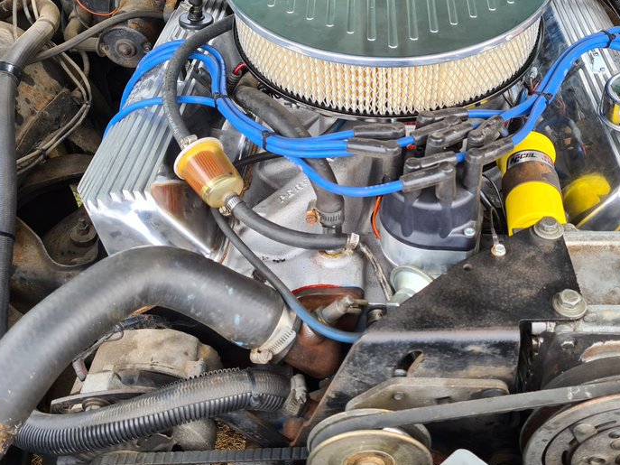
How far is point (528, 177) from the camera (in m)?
0.68
